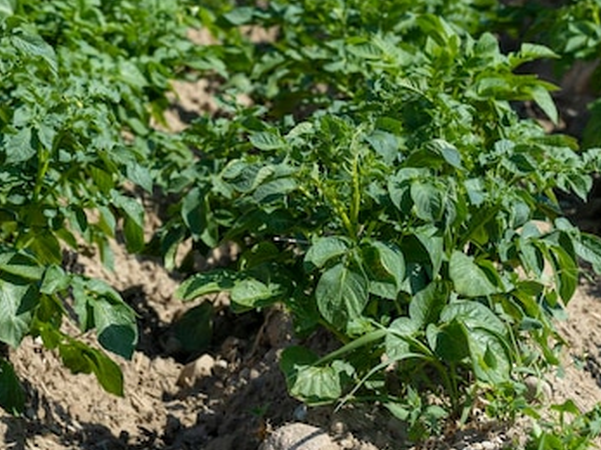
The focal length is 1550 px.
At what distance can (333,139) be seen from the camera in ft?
12.3

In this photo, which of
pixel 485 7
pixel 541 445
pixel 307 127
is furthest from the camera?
pixel 485 7

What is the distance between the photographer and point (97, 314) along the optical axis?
155 inches

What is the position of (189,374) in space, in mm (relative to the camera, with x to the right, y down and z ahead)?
(-332, 450, 4708)

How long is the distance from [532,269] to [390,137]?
470 millimetres

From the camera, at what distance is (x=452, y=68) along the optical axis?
432 cm

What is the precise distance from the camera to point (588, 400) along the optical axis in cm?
396

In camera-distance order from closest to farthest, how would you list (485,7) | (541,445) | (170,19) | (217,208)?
(541,445)
(217,208)
(170,19)
(485,7)

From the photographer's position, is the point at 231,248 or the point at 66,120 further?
the point at 231,248

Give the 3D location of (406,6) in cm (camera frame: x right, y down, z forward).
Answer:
(36, -75, 530)

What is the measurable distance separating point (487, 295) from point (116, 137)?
50.1 inches

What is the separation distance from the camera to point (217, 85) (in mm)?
6804

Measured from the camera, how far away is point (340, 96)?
17.8 feet

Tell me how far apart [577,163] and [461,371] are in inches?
23.0

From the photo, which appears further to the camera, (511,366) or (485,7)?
(485,7)

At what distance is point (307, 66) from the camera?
5433 mm

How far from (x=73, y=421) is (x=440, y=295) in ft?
4.30

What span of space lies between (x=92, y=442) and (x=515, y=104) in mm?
2808

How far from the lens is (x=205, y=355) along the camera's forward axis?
15.6 feet

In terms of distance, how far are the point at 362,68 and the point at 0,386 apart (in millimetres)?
1538

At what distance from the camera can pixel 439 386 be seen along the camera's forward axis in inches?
148

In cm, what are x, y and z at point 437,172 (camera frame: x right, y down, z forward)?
(34, -13, 389)

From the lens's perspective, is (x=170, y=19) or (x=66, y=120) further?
(x=170, y=19)
